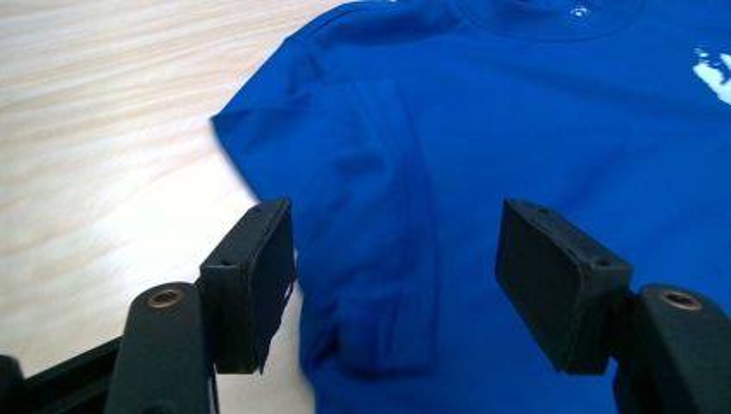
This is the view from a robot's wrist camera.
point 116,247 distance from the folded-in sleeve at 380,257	3.8 inches
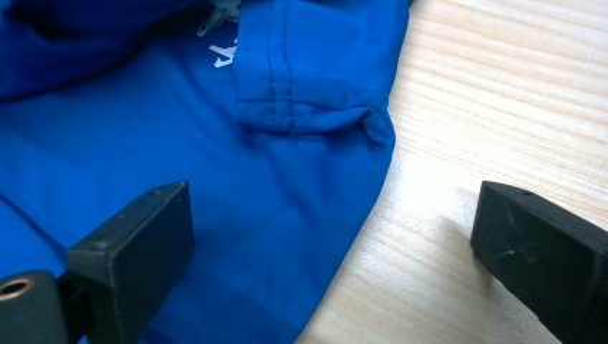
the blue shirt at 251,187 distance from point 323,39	2.0 inches
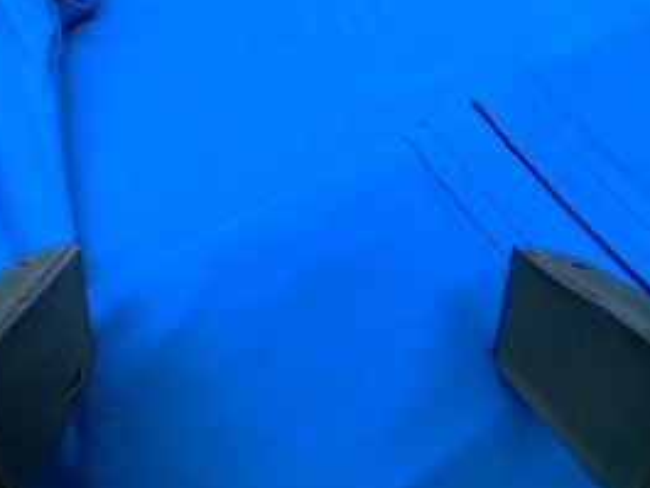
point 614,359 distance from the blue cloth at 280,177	3.8 inches
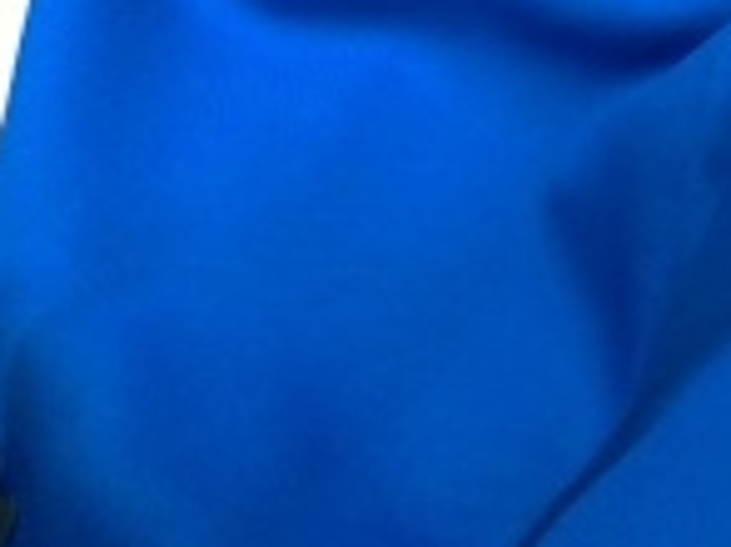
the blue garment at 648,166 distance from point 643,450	1.0 inches
